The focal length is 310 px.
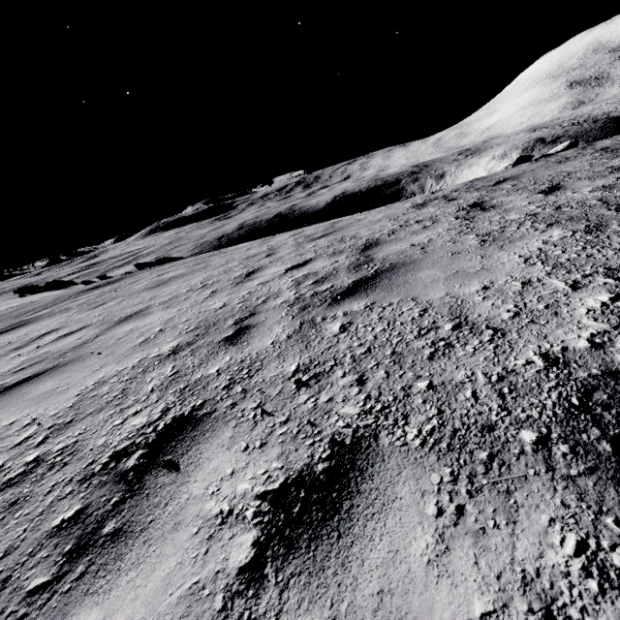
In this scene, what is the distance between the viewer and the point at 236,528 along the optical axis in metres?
1.21

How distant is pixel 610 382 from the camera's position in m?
1.33

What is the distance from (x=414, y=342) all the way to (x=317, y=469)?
1.06m

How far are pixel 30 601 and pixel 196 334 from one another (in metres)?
2.38

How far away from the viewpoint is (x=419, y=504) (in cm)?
109

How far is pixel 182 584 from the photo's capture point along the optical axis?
1.08 meters

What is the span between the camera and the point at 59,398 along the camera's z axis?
2.87 meters

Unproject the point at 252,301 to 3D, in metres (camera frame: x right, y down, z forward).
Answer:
(-0.73, -0.10, 3.93)

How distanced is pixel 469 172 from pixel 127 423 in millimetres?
87744

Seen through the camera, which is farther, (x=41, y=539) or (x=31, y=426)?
(x=31, y=426)

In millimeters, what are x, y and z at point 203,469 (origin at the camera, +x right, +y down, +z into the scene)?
(-527, 791, 1539)

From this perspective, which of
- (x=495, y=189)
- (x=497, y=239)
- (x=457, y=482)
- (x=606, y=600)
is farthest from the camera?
(x=495, y=189)

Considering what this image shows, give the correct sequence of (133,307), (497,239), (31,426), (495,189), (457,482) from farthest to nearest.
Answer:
(495,189)
(133,307)
(497,239)
(31,426)
(457,482)

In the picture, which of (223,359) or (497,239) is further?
(497,239)

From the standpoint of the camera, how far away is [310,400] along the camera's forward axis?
1.79m

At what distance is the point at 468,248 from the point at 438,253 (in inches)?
12.1

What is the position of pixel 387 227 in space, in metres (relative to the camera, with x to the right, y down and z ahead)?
(1.48, -1.57, 5.89)

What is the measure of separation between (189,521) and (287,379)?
0.95 meters

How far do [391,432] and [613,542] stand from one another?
73 cm

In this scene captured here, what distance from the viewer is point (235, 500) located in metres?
1.32

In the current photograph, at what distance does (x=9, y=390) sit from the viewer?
137 inches

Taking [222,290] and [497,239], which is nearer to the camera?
[497,239]

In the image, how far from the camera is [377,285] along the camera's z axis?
10.4ft
